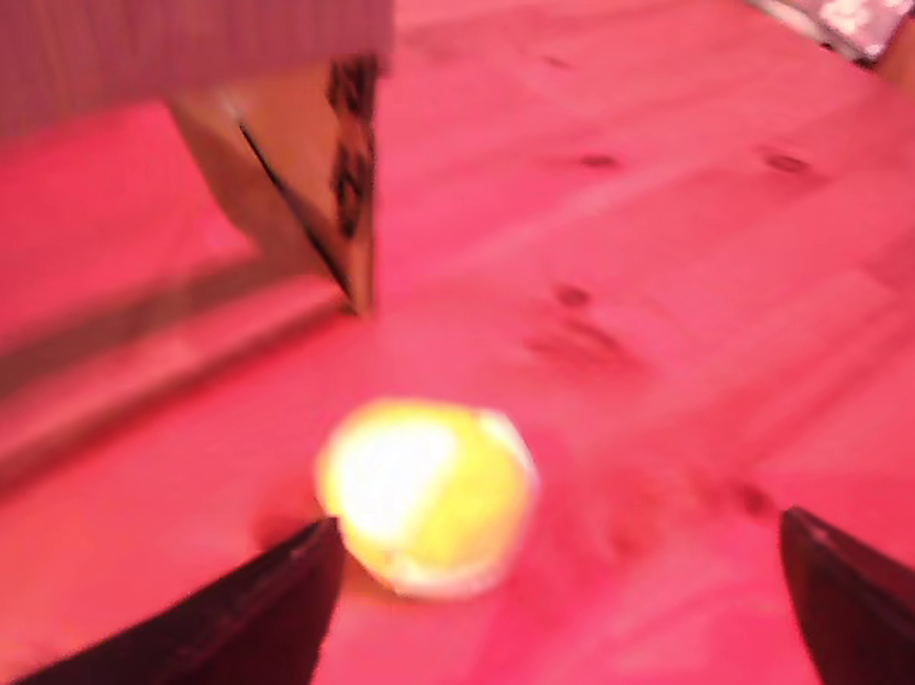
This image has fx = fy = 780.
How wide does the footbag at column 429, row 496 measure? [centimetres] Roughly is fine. Maybe 6 cm.
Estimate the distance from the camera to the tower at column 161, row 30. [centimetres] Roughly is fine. 18 cm.
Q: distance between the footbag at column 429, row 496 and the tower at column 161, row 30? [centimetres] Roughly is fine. That's roughly 13 cm.
